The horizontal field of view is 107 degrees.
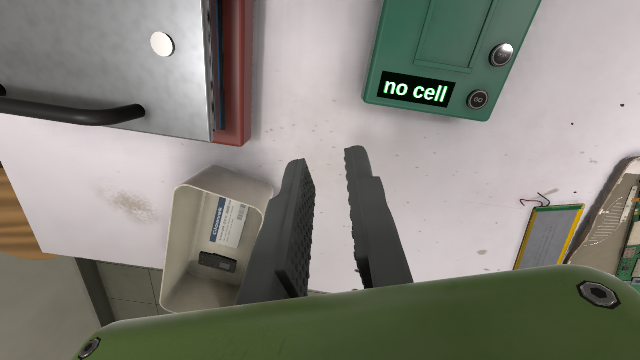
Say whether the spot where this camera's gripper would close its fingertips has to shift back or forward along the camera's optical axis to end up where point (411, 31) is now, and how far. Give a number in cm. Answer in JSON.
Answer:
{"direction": "forward", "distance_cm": 3.4}

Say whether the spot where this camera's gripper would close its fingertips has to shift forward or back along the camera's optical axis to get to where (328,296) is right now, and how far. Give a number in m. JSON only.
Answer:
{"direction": "back", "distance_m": 0.097}

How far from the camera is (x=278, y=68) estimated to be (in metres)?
0.221

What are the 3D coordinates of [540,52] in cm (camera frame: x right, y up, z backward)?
(19.0, 11.0, -20.7)

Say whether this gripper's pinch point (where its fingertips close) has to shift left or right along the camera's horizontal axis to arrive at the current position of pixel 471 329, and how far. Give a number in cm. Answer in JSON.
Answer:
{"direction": "right", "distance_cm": 1.7}

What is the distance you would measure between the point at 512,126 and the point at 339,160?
0.171 metres

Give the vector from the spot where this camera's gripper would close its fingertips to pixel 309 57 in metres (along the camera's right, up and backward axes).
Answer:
(-0.015, 0.096, -0.071)

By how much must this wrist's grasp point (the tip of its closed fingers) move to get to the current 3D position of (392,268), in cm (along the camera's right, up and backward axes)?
(1.3, -3.7, 8.4)

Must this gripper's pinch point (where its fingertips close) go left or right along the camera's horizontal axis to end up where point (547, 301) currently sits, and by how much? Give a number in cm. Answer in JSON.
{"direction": "right", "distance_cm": 2.9}

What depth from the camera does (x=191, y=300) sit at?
0.997ft

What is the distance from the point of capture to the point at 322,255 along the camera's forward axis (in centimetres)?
31.4

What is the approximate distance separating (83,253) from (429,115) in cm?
47.3

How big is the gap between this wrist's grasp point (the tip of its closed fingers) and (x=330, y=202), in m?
0.140

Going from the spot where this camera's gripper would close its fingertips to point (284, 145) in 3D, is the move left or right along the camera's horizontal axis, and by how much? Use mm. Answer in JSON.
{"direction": "left", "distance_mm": 43}

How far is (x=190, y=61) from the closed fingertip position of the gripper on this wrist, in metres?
0.113

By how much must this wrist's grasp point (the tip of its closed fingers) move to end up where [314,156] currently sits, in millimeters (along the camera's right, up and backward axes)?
(-11, 11, -111)

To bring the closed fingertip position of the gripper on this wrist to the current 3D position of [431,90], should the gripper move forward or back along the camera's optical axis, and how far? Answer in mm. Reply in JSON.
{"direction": "forward", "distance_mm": 50}

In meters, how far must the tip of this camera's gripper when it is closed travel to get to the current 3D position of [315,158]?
0.113

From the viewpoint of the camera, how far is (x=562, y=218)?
272mm

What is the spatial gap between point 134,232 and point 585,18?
512 millimetres
